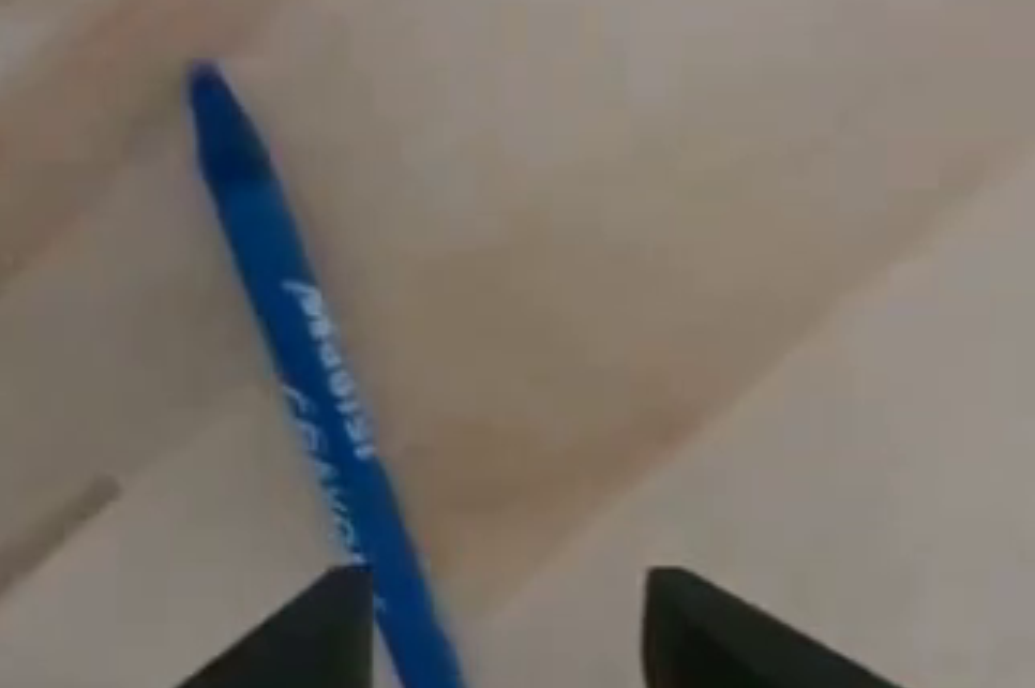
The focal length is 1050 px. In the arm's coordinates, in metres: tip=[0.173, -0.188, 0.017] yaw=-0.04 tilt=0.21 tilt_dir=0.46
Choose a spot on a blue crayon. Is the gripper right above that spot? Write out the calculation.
Blue crayon: at (329, 406)
Spot straight below the gripper: (455, 512)
Gap right in the image ~ -0.018 m
Gap up in the image ~ 0.018 m
Image right, in the arm's axes = (cos(yaw), sin(yaw)) = (cos(-0.04), sin(-0.04)) = (0.999, -0.040)
Image up, in the arm's axes = (-sin(yaw), cos(yaw)) = (0.040, 0.999)
Move = gap right * image right + gap up * image up = -0.018 * (0.999, -0.040) + 0.018 * (0.040, 0.999) = (-0.017, 0.019) m
New position = tip + move = (0.173, -0.188) + (-0.017, 0.019) = (0.156, -0.169) m
Distance to move = sqrt((-0.017)**2 + 0.019**2) = 0.025 m
Lined up (within 0.02 m)? 0.025 >= 0.02, so no
